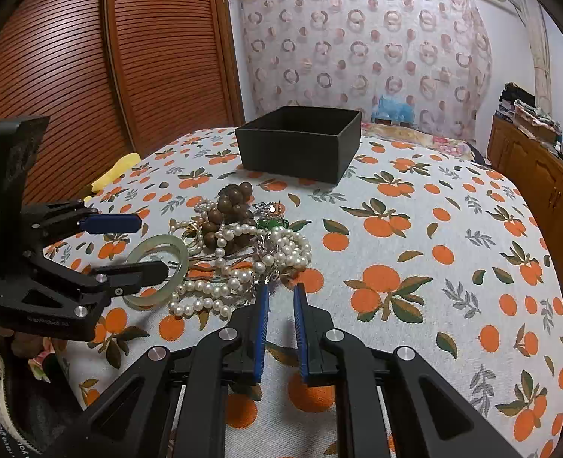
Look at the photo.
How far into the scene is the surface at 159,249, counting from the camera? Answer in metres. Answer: 0.20 metres
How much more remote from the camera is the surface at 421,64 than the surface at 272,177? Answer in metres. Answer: 1.02 metres
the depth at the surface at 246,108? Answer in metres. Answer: 2.18 metres
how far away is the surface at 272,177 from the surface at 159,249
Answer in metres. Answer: 0.15 metres
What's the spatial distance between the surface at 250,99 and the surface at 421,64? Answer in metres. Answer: 1.72 metres
